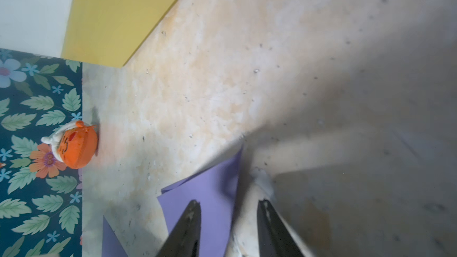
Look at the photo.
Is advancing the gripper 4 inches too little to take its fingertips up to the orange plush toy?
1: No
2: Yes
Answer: 2
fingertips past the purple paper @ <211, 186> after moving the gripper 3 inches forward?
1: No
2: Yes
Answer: 2
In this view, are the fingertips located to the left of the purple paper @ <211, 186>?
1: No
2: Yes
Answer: 1
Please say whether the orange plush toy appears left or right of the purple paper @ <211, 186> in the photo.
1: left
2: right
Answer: 1
